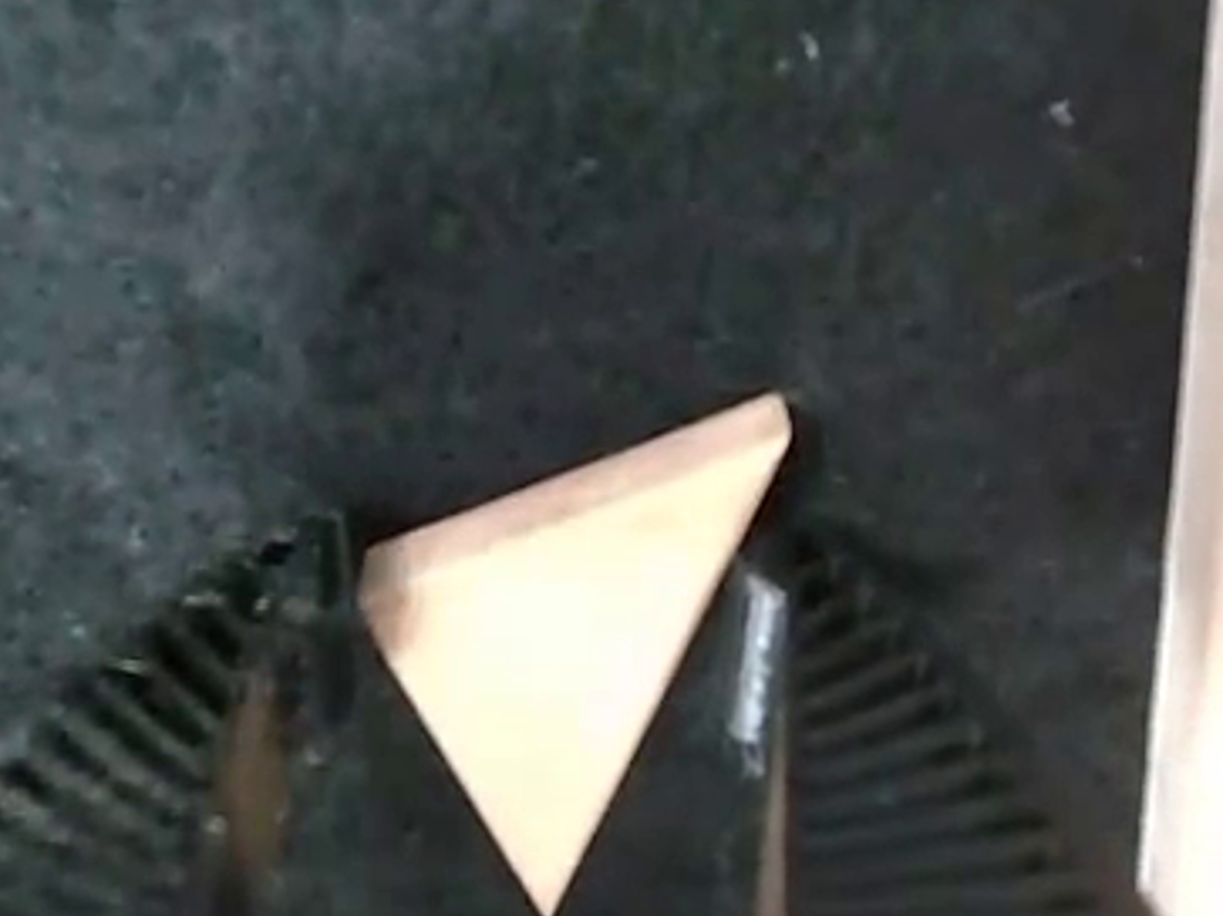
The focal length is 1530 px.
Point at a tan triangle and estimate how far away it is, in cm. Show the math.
Position in the image: (534, 617)
Edge pixels: (411, 532), (676, 664)
Size in the image = sqrt((676 - 411)^2 + (664 - 532)^2) = 296 px
Actual size: about 2.4 cm
Depth = focal length * actual size / size in the image = 1530 * 2.4 / 296 = 12.4 cm
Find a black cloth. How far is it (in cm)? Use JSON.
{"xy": [72, 75], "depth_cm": 11.4}
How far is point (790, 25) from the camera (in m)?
0.106
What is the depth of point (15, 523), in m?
0.131
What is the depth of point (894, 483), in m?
0.120
